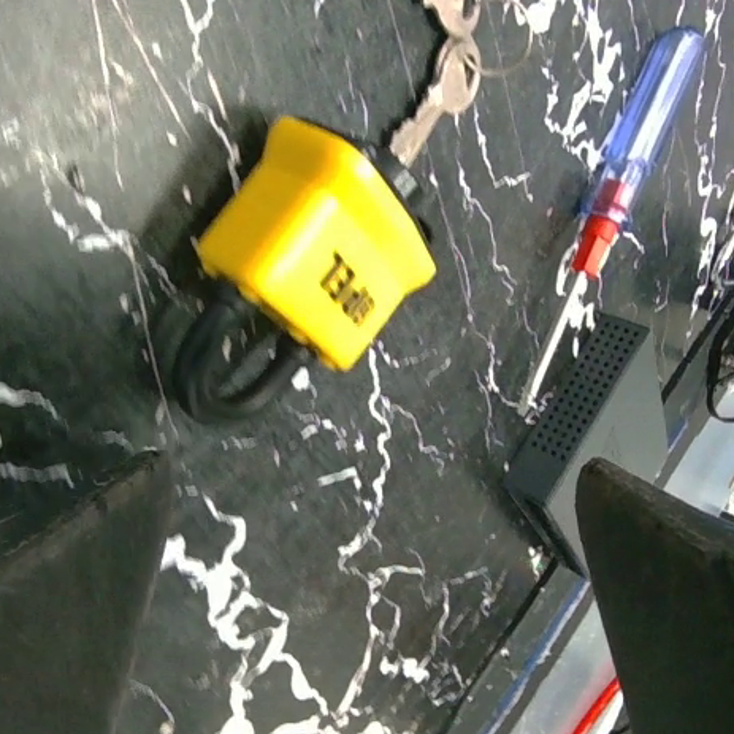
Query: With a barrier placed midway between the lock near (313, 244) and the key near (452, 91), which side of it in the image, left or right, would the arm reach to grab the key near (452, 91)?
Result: Right
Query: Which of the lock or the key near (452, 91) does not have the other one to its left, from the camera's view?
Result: The lock
